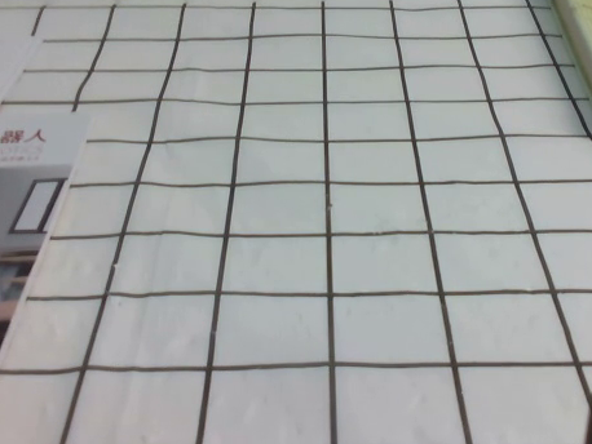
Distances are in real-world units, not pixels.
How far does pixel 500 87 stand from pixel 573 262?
152 millimetres

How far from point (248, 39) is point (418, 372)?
0.288 m

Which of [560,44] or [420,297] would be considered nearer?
[420,297]

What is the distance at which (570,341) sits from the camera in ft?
1.027

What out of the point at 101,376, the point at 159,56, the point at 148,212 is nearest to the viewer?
the point at 101,376

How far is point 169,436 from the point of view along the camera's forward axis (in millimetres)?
283

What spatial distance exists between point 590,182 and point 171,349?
8.83 inches

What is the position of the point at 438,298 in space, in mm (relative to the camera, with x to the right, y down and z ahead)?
(61, 33, 333)

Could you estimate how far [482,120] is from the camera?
0.438 metres

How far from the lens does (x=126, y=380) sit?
30.3cm

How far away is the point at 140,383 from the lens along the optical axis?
0.301 metres

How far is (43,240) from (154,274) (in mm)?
57

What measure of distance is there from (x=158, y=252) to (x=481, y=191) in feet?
0.526

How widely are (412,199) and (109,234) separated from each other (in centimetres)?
14.6

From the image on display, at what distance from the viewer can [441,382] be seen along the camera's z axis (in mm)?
298

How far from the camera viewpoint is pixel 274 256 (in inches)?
13.97

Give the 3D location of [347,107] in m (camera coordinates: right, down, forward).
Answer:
(0.029, -0.066, 0.451)

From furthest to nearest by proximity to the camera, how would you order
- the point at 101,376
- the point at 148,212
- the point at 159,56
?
the point at 159,56, the point at 148,212, the point at 101,376

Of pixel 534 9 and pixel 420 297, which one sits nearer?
pixel 420 297

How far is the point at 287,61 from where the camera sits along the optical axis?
49.3 cm

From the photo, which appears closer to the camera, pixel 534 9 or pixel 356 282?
pixel 356 282

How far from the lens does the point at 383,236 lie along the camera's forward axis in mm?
364

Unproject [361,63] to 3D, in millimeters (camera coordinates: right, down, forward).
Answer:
(41, -99, 488)
